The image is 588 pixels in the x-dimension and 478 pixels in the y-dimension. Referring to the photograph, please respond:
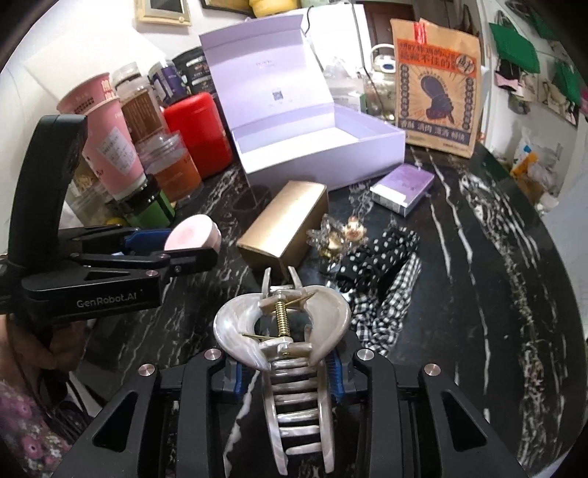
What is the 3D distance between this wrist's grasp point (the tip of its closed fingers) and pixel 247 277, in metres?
0.096

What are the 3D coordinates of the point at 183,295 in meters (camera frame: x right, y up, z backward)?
(-0.112, -0.046, -0.215)

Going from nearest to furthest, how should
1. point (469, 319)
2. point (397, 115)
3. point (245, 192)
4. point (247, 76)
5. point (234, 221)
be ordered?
point (469, 319)
point (245, 192)
point (234, 221)
point (397, 115)
point (247, 76)

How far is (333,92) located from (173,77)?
1.160 ft

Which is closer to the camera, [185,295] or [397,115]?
[185,295]

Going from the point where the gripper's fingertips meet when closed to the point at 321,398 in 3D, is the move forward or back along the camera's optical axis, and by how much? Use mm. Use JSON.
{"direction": "back", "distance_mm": 45}

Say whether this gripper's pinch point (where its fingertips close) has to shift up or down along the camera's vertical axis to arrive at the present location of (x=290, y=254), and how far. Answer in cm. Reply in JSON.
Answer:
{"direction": "up", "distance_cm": 3.3}

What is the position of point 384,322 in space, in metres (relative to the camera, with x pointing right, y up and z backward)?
(0.062, -0.047, -0.134)

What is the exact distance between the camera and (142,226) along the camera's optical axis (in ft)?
0.897

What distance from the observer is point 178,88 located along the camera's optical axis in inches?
12.29

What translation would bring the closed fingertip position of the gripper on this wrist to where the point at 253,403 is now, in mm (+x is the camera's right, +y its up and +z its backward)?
(-28, -74, -5)

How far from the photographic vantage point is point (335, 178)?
271mm

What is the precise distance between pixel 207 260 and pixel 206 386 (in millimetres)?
111

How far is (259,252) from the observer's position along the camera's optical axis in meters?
0.183

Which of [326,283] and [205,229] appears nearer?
[205,229]

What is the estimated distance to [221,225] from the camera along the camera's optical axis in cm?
28.0

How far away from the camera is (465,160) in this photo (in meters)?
0.285

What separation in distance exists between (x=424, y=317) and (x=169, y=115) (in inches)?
17.14

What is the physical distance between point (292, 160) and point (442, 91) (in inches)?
11.48

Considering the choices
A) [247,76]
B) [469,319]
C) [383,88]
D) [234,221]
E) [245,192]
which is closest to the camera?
[469,319]

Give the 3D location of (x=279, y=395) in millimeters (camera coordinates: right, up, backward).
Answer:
(-5, -67, -89)

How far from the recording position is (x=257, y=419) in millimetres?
126

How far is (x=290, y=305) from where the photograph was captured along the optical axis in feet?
0.365

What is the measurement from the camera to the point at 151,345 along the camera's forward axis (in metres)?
0.180

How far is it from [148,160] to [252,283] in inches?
9.69

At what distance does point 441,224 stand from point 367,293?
0.454 feet

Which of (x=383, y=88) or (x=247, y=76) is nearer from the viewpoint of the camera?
(x=247, y=76)
